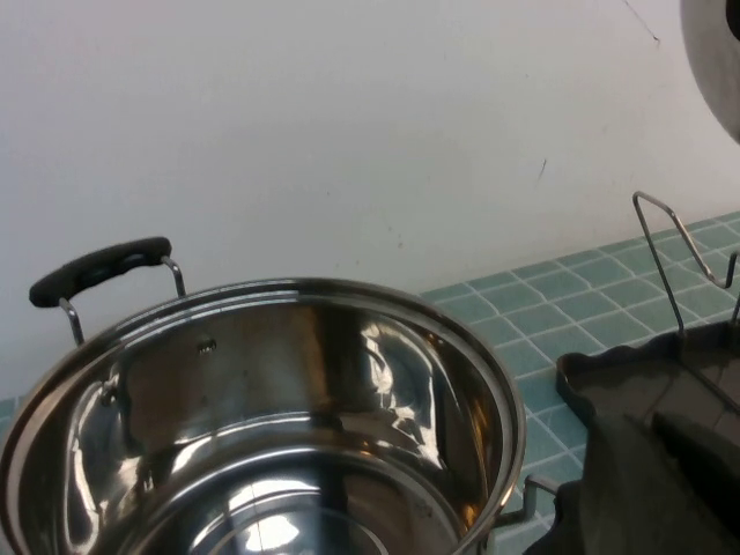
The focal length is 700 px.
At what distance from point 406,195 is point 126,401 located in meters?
0.329

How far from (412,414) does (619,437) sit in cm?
33.0

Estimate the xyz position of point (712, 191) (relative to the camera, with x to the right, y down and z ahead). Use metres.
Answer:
(0.384, -0.106, 0.779)

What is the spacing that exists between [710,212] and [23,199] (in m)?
0.697

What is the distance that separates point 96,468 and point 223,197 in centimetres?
26.3

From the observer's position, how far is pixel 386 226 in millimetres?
651

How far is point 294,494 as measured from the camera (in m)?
0.456

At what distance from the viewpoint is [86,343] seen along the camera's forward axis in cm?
39.0

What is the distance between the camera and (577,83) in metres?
0.649

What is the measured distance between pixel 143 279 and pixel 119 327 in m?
0.189

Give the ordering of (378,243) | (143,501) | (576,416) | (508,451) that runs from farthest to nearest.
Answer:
1. (378,243)
2. (576,416)
3. (143,501)
4. (508,451)

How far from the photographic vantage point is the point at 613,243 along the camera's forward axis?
764 mm

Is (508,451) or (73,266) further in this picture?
(73,266)

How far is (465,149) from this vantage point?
0.641 meters

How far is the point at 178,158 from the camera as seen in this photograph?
550 mm

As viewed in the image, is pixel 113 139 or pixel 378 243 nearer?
pixel 113 139

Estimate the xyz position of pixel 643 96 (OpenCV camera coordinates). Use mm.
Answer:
(269, -186, 683)

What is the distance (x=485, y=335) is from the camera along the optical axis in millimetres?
627

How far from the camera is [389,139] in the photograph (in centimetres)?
60.7

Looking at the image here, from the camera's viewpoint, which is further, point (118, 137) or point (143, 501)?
point (118, 137)

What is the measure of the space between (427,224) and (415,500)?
11.94 inches

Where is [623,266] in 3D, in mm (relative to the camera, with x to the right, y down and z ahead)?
(265, -22, 721)

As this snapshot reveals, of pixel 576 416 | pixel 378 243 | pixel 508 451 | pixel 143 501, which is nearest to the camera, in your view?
pixel 508 451
